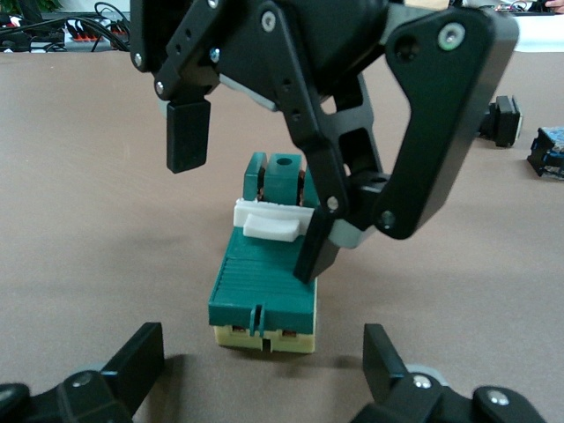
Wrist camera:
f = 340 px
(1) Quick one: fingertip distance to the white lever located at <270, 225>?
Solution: 0.060 m
